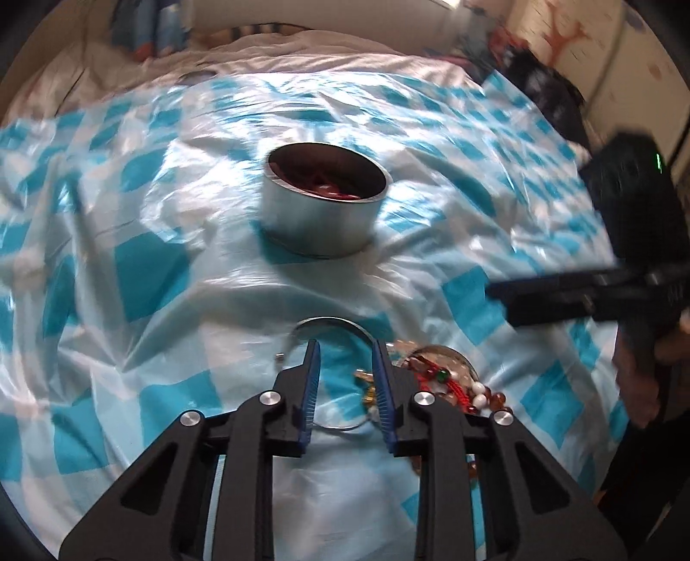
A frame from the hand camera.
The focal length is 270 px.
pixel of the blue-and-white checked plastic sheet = (142, 268)
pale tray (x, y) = not in this picture
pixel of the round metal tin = (326, 207)
